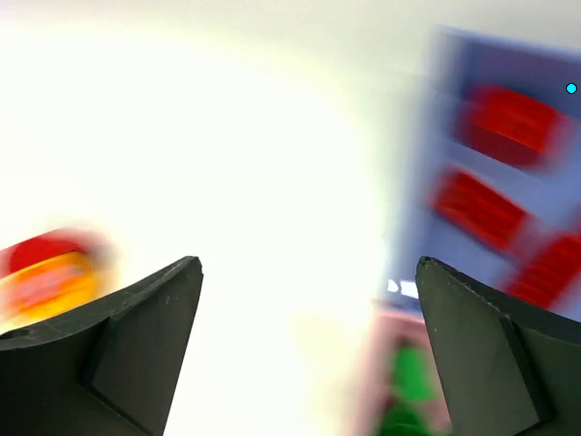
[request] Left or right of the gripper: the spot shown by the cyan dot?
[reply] Easy: right.
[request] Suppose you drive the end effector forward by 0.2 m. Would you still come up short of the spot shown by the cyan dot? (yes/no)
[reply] No.
